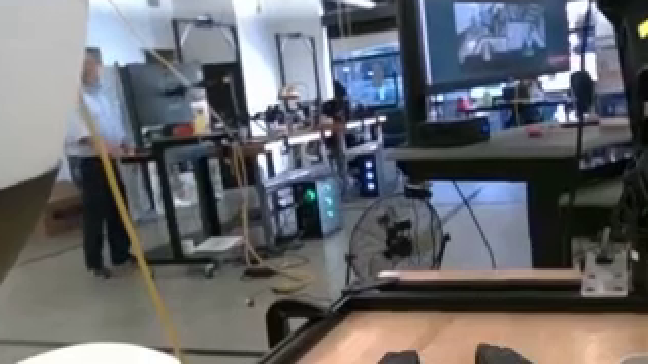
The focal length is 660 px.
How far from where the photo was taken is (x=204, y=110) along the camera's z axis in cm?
450.4

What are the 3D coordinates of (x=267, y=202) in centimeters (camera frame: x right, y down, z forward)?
(-38.2, 15.0, 461.5)

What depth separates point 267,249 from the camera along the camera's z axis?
4551 millimetres

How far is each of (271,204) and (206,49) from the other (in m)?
1.322

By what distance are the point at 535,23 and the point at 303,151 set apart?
3.444 m

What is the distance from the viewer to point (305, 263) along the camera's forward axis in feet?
13.343

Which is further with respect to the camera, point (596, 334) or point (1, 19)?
point (596, 334)

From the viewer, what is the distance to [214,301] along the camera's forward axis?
3627 millimetres

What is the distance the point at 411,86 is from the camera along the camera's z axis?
4.208 ft

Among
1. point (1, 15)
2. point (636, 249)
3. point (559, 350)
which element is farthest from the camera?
point (636, 249)

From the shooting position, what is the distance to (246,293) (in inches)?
146.55

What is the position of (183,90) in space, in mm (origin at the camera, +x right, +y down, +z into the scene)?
(-918, -593, 4554)

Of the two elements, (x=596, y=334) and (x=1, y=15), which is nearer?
(x=1, y=15)

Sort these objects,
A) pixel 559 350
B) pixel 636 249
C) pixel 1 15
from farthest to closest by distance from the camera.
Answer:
pixel 636 249 > pixel 559 350 > pixel 1 15

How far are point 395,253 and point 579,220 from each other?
2.271 metres

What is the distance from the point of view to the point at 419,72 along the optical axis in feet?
4.133

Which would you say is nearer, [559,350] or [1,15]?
[1,15]

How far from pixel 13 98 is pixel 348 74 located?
504.9cm

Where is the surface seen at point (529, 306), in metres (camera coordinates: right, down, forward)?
(0.232, 0.140, 0.717)

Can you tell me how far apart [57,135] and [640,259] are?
2.281ft

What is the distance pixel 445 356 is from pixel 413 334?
0.237 ft

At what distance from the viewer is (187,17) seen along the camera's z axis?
17.069 feet

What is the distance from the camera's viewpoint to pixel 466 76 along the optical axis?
1346 mm
